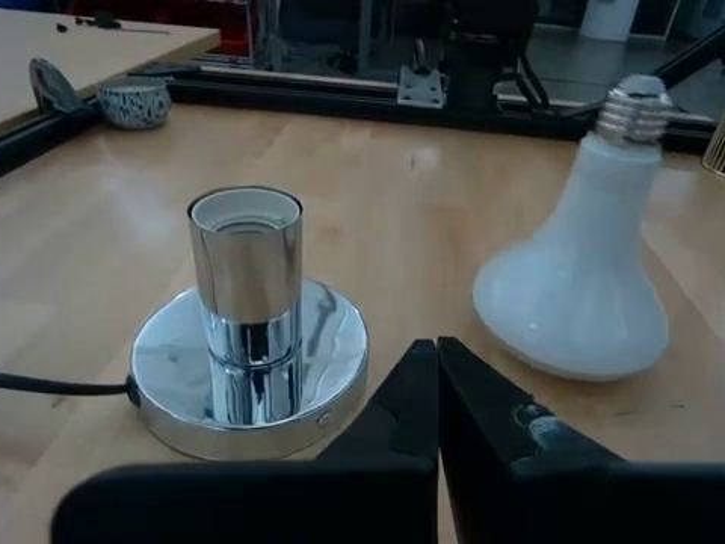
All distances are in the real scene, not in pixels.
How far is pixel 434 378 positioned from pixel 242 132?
1.430 ft

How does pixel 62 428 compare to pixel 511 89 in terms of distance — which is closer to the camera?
pixel 62 428

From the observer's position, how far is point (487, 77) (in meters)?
0.504

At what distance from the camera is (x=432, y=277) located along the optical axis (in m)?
0.290

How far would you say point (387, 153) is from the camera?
0.453m

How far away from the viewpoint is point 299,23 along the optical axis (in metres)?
3.061

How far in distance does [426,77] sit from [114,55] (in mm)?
429

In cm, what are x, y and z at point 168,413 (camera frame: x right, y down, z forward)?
(-7.1, 5.2, 18.2)

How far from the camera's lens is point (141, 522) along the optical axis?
0.122ft

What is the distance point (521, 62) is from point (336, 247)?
34.3 cm

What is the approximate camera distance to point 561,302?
20.9 cm

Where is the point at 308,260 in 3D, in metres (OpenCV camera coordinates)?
(-0.032, -0.007, 0.297)

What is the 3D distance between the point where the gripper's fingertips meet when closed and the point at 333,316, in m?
0.123

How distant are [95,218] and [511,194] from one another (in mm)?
303

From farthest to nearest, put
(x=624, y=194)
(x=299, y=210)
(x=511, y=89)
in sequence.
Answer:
1. (x=511, y=89)
2. (x=624, y=194)
3. (x=299, y=210)

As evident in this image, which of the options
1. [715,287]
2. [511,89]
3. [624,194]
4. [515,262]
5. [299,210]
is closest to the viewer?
[299,210]

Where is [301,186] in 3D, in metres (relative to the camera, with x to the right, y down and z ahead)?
(-0.047, -0.066, 0.381)

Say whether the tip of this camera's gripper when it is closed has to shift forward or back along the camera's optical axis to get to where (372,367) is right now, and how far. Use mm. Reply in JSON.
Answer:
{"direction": "forward", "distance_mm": 117}

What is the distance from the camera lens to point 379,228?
13.15 inches

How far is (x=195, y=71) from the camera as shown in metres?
0.566

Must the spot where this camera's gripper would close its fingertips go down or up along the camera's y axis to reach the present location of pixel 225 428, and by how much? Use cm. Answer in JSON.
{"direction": "down", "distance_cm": 3.6}

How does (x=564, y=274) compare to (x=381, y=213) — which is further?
(x=381, y=213)

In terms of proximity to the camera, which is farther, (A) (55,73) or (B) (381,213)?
(A) (55,73)

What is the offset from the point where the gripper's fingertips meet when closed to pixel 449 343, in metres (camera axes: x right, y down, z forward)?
(0.002, -0.005, -0.006)

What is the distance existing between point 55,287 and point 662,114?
294 millimetres

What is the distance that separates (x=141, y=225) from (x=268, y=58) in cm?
312.2

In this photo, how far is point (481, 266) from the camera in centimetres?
30.2
